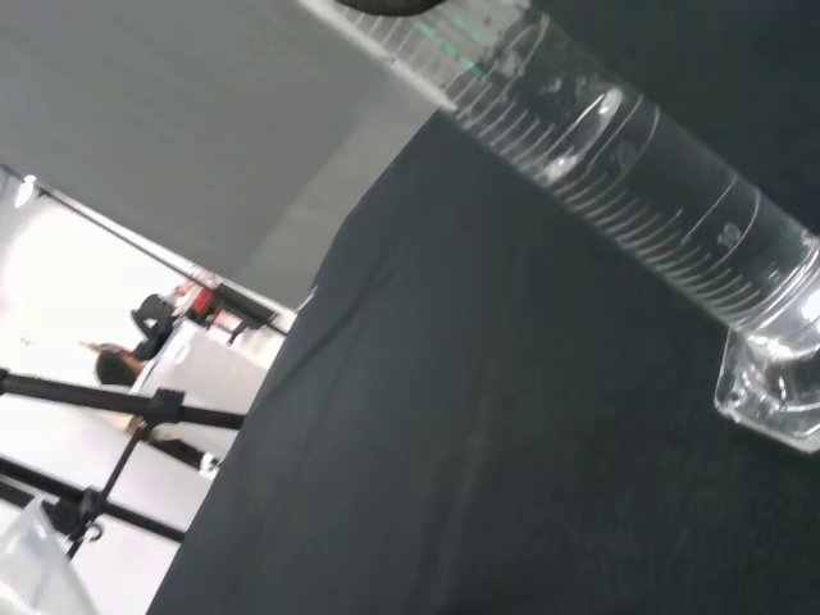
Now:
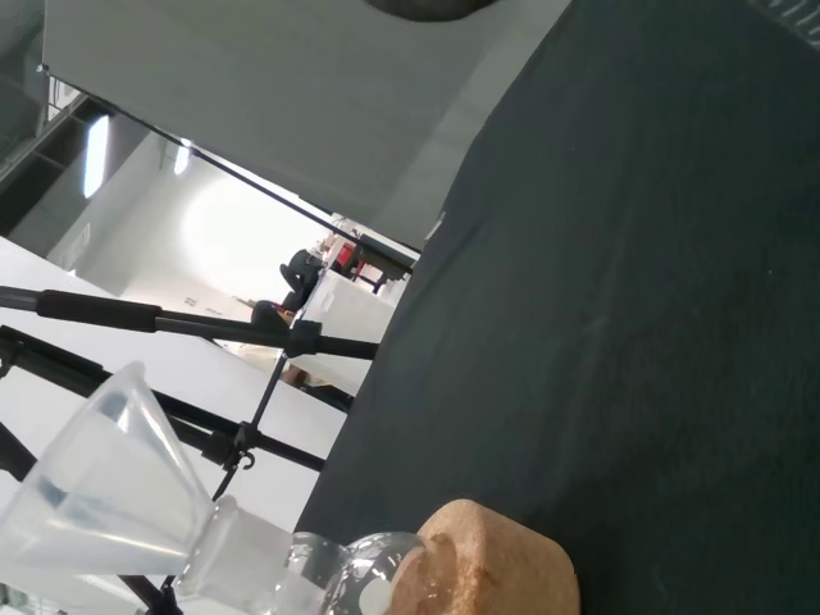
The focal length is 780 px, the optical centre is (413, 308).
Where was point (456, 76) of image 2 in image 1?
[328, 143]
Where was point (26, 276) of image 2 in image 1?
out of view
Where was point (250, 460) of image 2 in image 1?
[98, 531]
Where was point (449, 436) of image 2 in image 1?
[324, 530]
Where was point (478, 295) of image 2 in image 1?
[354, 385]
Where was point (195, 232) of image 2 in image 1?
[36, 269]
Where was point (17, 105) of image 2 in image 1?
out of view
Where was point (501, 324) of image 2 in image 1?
[378, 422]
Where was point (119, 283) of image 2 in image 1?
out of view
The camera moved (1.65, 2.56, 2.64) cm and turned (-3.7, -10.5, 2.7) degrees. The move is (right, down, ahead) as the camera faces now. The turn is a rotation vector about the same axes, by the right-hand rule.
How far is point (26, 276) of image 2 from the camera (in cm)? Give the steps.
Same point in image 1: out of view, so can't triangulate
Depth ≈ 242.1 cm
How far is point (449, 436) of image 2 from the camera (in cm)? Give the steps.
Same point in image 1: (324, 530)
Lens distortion: small
Without the rotation = (324, 530) rotated by (3.7, 10.5, -2.7) degrees = (477, 476)
Parallax in y = 476 - 436 = 40 px
Pixels from centre = 476 - 308 = 168 px
Depth = (focal length * move down - pixels from centre * move ahead) / parallax = (780 * 2.56 - 168 * 2.64) / 40 = (1996.8 - 443.52) / 40 = 1553.28 / 40 = 38.8 cm
